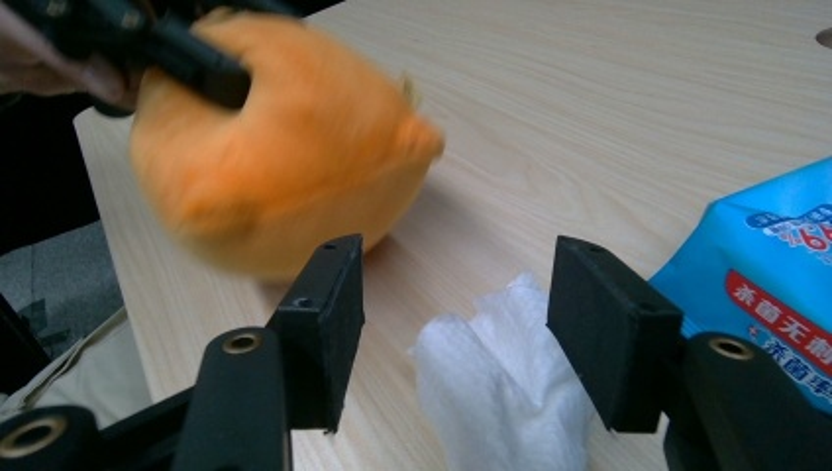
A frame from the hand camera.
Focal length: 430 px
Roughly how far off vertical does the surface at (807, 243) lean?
~86°

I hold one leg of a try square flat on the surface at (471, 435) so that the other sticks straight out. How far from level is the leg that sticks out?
~43°

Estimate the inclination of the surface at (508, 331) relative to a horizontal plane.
~57°

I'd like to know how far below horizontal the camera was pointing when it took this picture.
~44°

